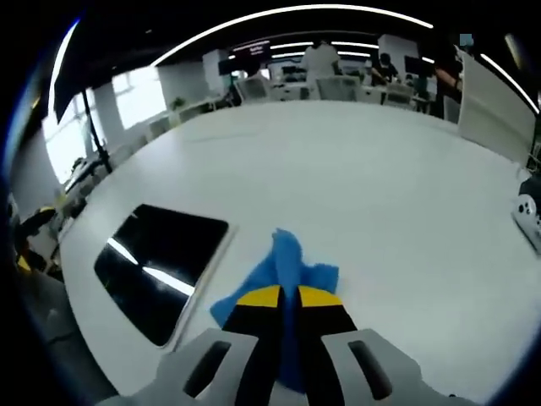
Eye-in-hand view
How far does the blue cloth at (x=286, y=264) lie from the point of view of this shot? About 4.7 in.
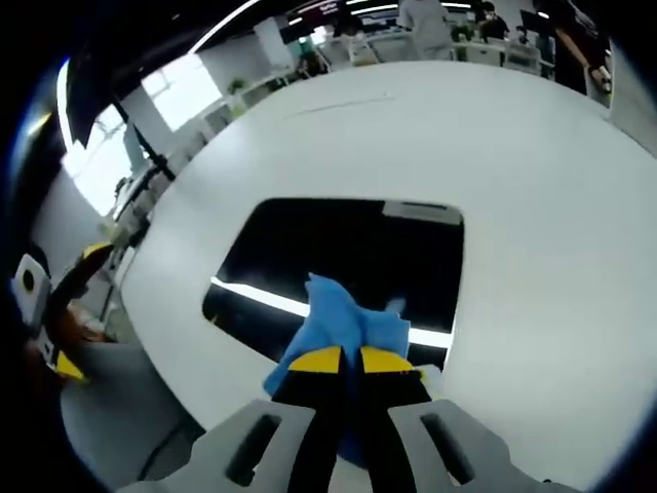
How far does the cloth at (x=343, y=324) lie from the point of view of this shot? About 4.5 in.
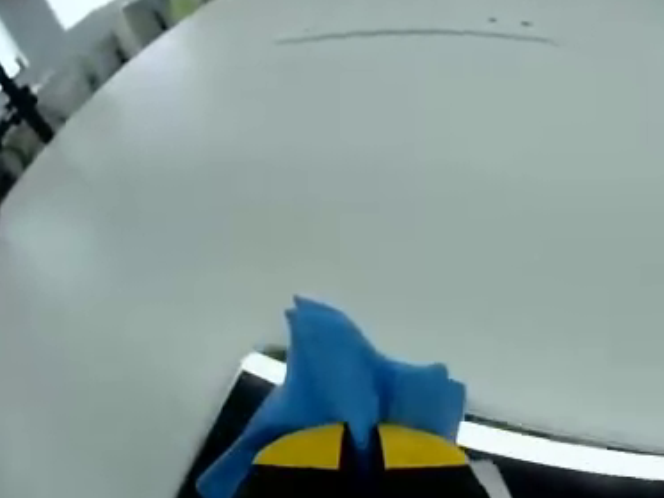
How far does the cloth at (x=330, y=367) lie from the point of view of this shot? About 4.6 in.
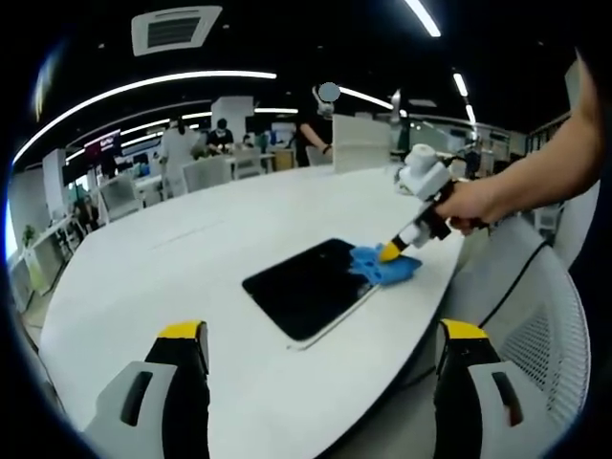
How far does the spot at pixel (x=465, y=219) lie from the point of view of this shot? About 9.6 in.
